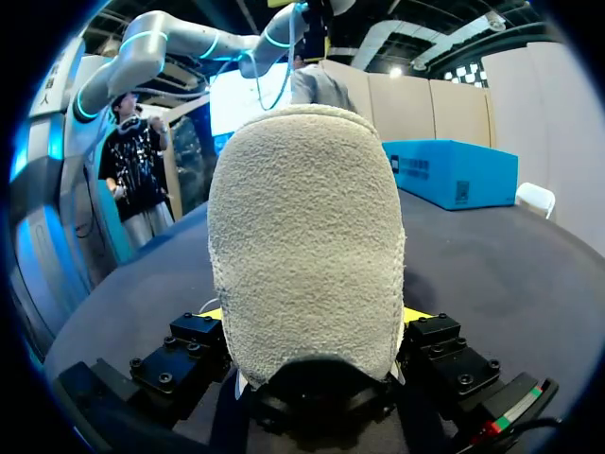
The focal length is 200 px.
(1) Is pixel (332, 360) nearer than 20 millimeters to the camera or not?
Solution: No
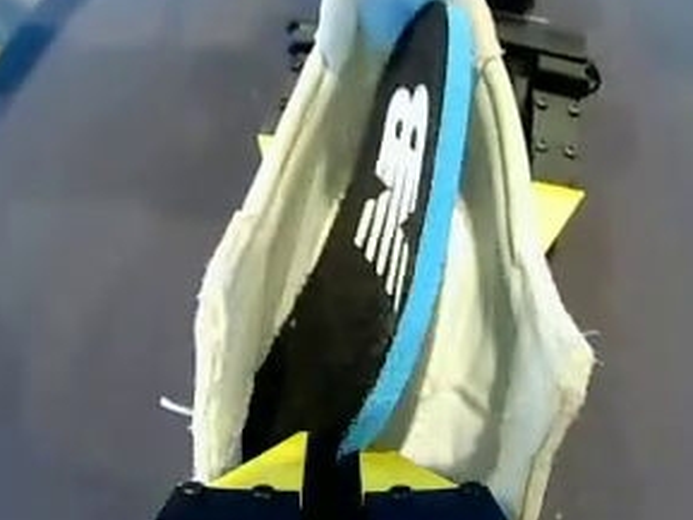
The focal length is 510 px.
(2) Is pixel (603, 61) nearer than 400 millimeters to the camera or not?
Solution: Yes
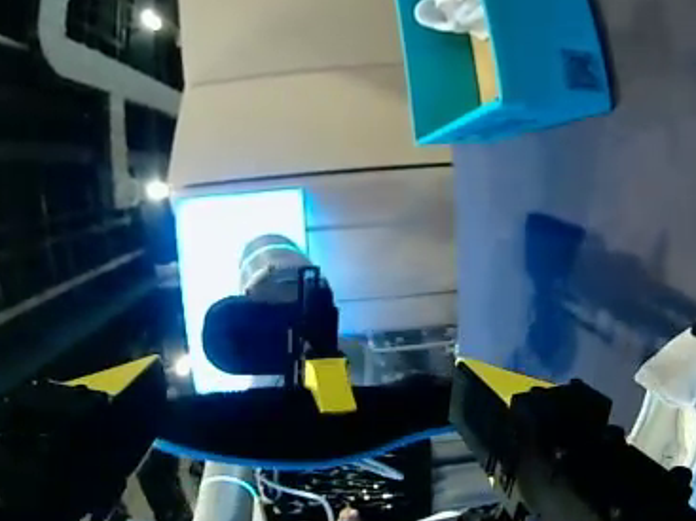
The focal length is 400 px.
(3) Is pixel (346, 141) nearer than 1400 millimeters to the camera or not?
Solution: No
